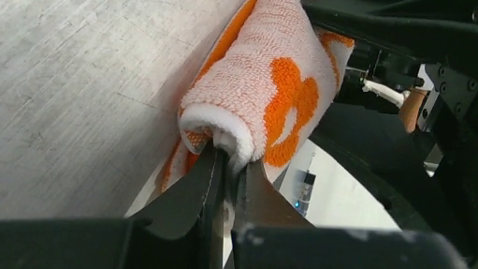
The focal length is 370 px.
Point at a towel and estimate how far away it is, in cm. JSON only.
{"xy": [267, 83], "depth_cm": 14.0}
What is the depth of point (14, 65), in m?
0.07
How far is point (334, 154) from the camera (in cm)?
20.6
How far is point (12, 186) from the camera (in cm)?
8.0
